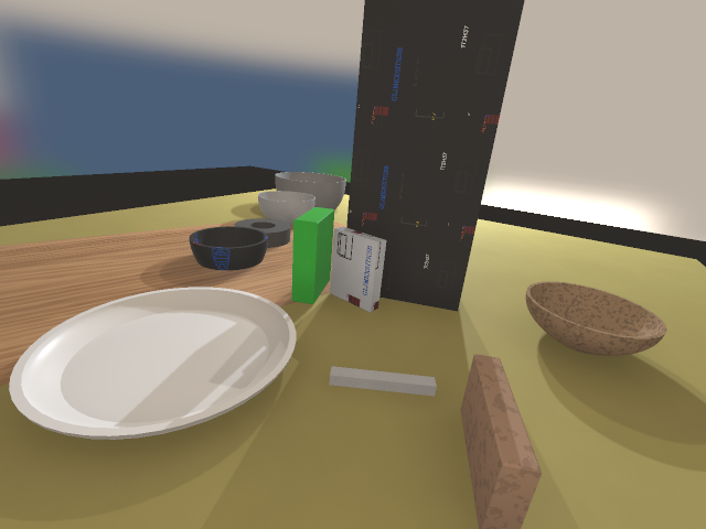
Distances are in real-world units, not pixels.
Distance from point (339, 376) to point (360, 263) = 0.109m
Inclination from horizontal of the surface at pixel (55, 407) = 28 degrees
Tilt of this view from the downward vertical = 69 degrees
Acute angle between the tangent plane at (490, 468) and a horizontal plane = 90 degrees
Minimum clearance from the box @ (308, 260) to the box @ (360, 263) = 0.007m
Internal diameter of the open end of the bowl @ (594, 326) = 0.087m
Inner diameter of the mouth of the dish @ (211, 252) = 0.073m
